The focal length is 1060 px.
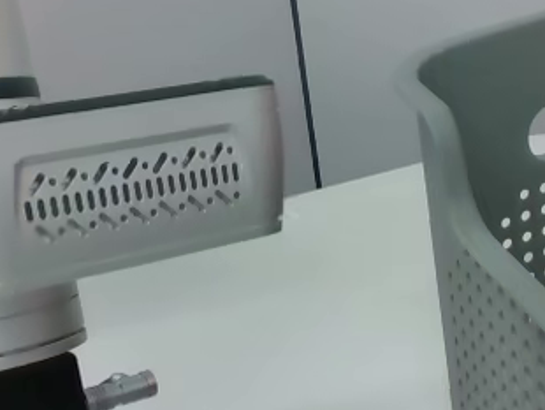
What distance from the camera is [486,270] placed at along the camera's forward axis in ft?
1.11

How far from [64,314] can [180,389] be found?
26.8 cm

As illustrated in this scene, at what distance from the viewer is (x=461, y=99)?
1.426ft

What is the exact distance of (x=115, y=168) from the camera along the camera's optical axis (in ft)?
0.97

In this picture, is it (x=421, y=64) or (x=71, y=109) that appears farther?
(x=421, y=64)

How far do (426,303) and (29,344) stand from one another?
348 mm

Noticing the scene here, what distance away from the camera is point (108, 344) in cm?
63.4

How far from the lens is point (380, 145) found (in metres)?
0.91

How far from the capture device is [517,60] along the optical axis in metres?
0.44

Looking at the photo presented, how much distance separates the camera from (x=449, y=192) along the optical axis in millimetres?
362

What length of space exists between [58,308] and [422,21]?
60.9 centimetres

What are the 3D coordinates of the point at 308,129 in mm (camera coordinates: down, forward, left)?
(-63, 897, -30)

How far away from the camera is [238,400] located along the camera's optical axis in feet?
1.84

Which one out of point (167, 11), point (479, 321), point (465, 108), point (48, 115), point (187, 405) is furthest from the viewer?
point (167, 11)

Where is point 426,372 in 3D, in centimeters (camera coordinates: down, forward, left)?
(8.8, 55.8, -8.1)

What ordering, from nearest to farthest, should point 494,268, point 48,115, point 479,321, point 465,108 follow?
1. point 48,115
2. point 494,268
3. point 479,321
4. point 465,108

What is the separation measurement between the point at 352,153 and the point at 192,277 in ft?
0.86

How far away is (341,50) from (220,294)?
0.29m

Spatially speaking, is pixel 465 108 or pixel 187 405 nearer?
pixel 465 108

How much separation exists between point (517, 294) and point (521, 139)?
0.14 meters

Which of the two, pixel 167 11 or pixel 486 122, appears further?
pixel 167 11

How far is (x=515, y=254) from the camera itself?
1.548ft

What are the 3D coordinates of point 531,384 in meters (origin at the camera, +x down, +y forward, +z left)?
(0.058, 0.342, -0.083)
